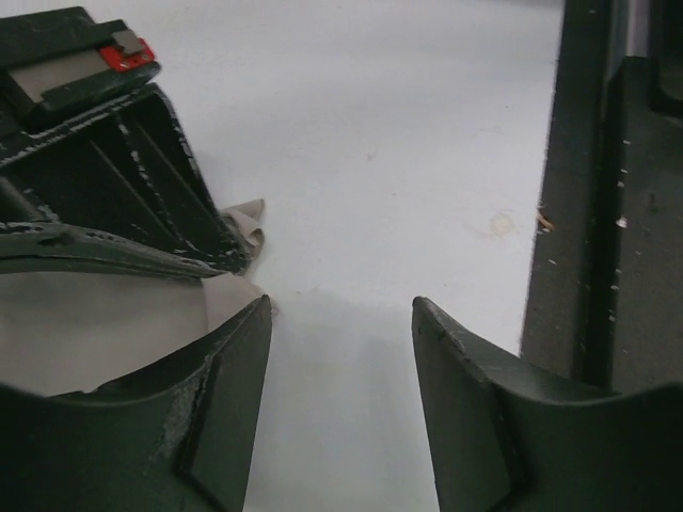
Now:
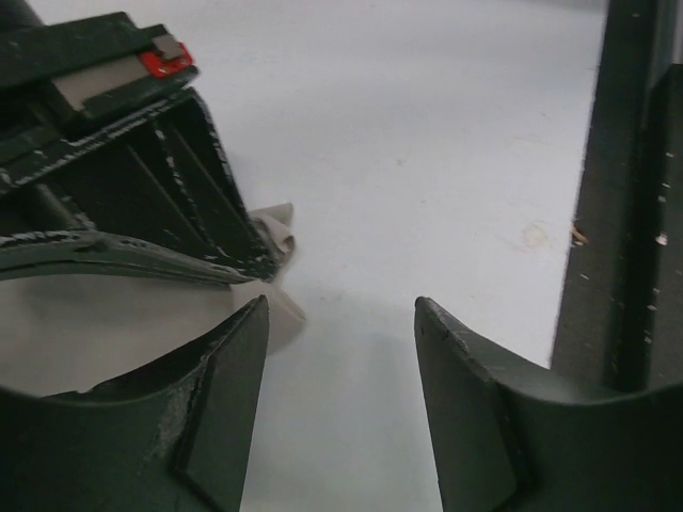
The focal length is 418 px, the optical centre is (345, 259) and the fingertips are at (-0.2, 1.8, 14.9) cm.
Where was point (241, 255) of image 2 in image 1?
[211, 249]
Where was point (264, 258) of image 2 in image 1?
[234, 252]
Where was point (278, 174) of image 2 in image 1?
[248, 171]
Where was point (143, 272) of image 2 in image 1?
[110, 267]
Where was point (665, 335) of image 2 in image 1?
[628, 313]
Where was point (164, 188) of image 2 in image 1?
[130, 182]
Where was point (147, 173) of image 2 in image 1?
[112, 167]
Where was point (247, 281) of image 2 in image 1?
[218, 274]
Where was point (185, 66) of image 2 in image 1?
[146, 61]
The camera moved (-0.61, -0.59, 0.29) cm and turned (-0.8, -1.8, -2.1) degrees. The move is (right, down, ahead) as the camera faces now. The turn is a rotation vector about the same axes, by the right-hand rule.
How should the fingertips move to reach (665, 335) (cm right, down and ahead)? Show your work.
In image 1: (628, 313)
Lens distortion: small
Corrected for the turn = (628, 313) rotated by (0.8, 1.8, 2.1) degrees = (645, 319)
Shift in x = 645 − 665 = -20 px
Pixels from centre = 645 − 345 = 300 px
Depth = (focal length × move right − pixels from centre × move ahead) / shift = (418 × (-0.61) − 300 × 0.29) / (-20) = (-254.98 − 87) / (-20) = -341.98 / (-20) = 17.1 cm
Right of the camera ≈ 13.3 cm
Down from the camera ≈ 3.2 cm
Offset = (right, down, depth) − fingertips = (13.3, 3.2, 17.1) − (-0.2, 1.8, 14.9) = (13.5, 1.4, 2.2) cm
Would the fingertips close on that exact spot? no
